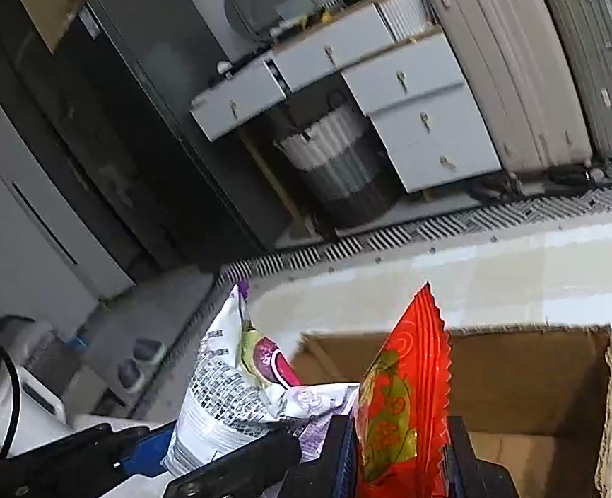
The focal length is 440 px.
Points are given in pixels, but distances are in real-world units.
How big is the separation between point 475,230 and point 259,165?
1036mm

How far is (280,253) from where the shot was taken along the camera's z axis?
2146mm

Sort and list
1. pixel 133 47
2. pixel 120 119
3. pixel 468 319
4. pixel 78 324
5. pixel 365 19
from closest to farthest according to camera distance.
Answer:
pixel 468 319
pixel 365 19
pixel 133 47
pixel 120 119
pixel 78 324

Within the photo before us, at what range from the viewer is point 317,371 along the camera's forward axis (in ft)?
0.962

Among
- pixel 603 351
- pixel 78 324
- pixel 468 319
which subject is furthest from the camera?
pixel 78 324

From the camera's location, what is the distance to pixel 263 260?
2202 mm

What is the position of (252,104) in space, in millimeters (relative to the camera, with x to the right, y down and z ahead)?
(-229, -578, 1667)

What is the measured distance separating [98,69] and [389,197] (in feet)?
5.118

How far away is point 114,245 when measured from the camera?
2.875m

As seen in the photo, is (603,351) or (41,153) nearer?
(603,351)

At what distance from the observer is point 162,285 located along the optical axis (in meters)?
2.835

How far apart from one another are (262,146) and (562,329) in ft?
6.166

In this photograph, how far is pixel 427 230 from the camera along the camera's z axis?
1589 mm

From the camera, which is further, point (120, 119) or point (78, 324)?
point (78, 324)

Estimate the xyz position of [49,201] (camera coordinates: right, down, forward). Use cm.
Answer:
(-196.4, -43.2, 287.1)

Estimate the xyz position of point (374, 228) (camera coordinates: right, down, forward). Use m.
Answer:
(0.287, -0.086, 1.813)

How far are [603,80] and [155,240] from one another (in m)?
2.445

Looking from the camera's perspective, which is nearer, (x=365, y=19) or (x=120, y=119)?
(x=365, y=19)

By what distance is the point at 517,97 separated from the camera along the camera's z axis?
3.963ft

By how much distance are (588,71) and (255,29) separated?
59.20 inches

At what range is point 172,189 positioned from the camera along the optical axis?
2179mm

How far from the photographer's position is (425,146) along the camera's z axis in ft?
4.995

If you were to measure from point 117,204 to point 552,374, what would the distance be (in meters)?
2.698
